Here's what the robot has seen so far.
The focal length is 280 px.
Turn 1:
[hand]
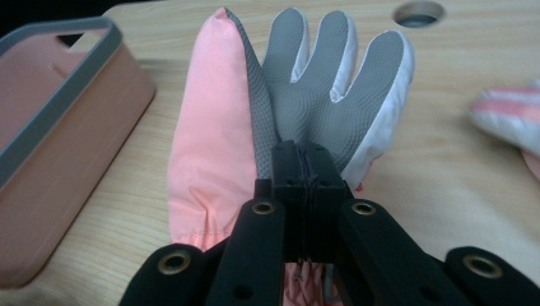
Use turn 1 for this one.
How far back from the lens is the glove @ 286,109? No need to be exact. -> ~6 inches
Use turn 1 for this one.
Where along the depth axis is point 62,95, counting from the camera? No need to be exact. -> ~9 inches
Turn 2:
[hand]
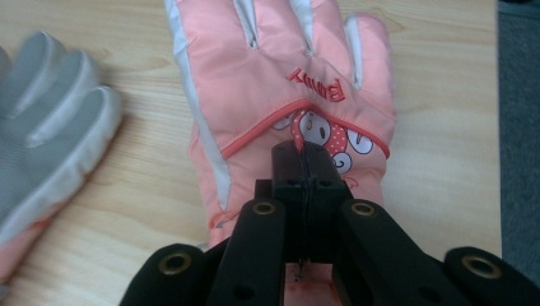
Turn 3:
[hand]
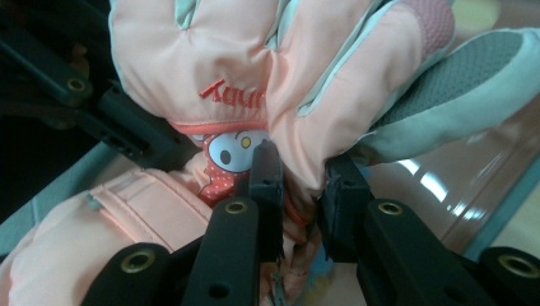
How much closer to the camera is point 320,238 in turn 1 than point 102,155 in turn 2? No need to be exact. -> 4 inches
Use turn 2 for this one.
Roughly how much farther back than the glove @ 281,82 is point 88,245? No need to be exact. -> ~2 inches
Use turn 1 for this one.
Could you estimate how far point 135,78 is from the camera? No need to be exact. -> ~12 inches
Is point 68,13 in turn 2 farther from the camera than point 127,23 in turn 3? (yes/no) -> Yes
